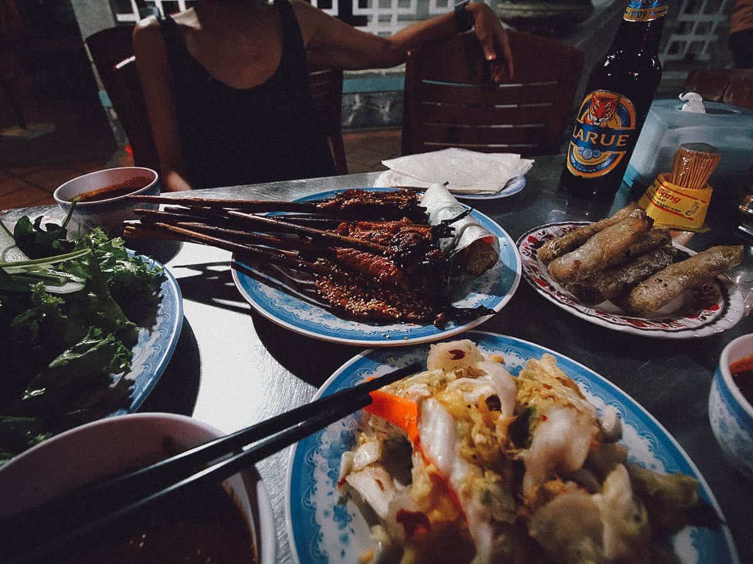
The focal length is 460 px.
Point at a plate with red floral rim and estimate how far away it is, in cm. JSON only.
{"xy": [659, 324], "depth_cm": 30.5}
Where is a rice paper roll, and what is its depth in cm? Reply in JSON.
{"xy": [681, 278], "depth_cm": 32.3}
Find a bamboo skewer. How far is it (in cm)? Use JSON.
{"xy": [264, 223], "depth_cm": 36.7}
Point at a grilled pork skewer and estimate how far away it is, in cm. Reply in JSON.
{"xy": [327, 205], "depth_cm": 39.3}
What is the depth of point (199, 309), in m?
0.344
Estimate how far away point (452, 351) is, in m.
0.257
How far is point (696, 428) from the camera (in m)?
0.262
